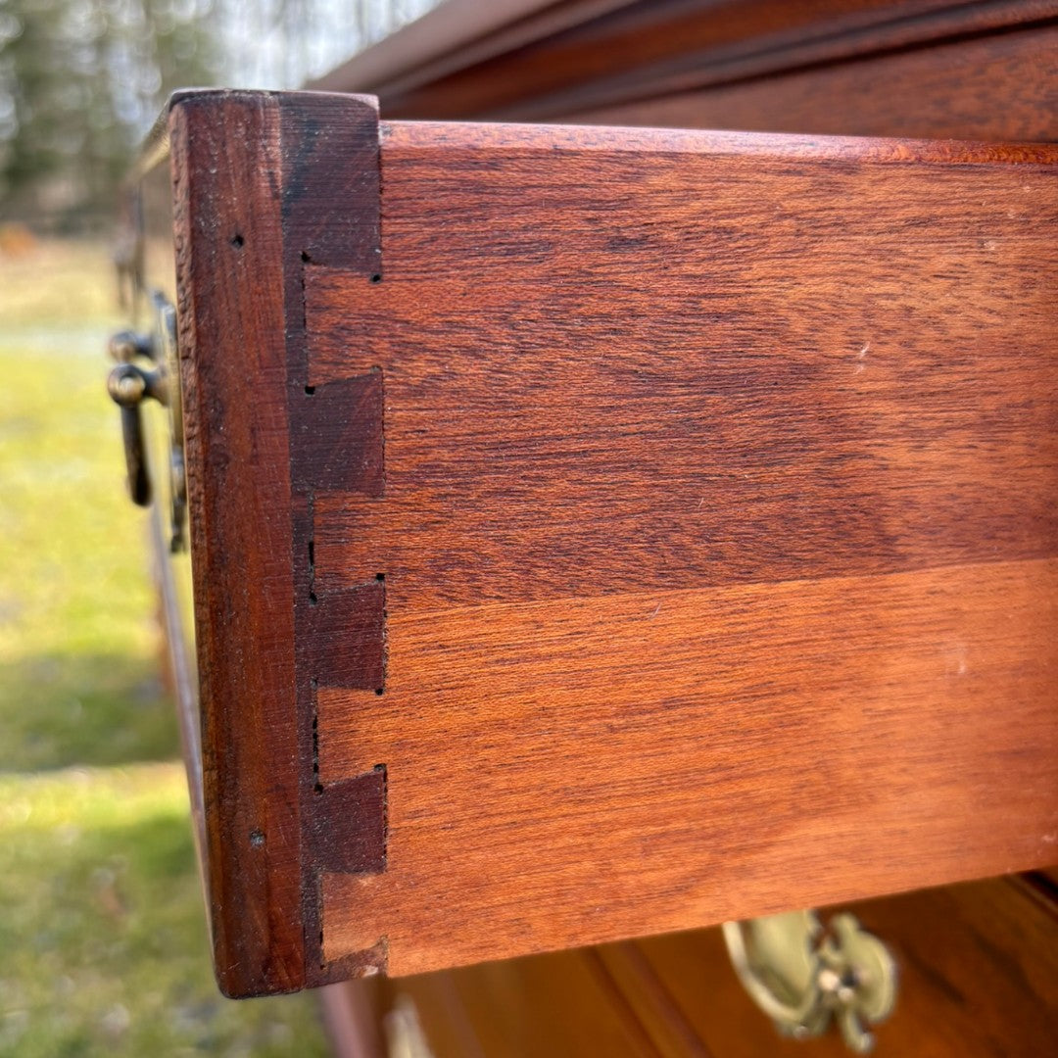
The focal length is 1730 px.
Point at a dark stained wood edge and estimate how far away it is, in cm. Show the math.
Pixel: (263, 510)
Edges: (268, 97), (281, 986)
Size in pixels = sqrt((281 - 268)**2 + (986 - 97)**2) = 889 px
Physical size ~ 17.7 cm
Distance = focal length * physical size / size in pixels = 1730 * 17.7 / 889 = 34.4 cm
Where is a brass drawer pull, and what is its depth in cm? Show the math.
Pixel: (815, 975)
Edges: (724, 935), (890, 1006)
Size in pixels = sqrt((890 - 724)**2 + (1006 - 935)**2) = 181 px
Physical size ~ 4.9 cm
Distance = focal length * physical size / size in pixels = 1730 * 4.9 / 181 = 46.8 cm
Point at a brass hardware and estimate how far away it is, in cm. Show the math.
Pixel: (151, 388)
Edges: (151, 293), (170, 550)
Size in pixels = sqrt((170 - 151)**2 + (550 - 293)**2) = 258 px
Physical size ~ 6.9 cm
Distance = focal length * physical size / size in pixels = 1730 * 6.9 / 258 = 46.3 cm
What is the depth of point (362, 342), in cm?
34.3
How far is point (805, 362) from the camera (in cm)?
36.6
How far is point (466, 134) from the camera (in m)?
0.345
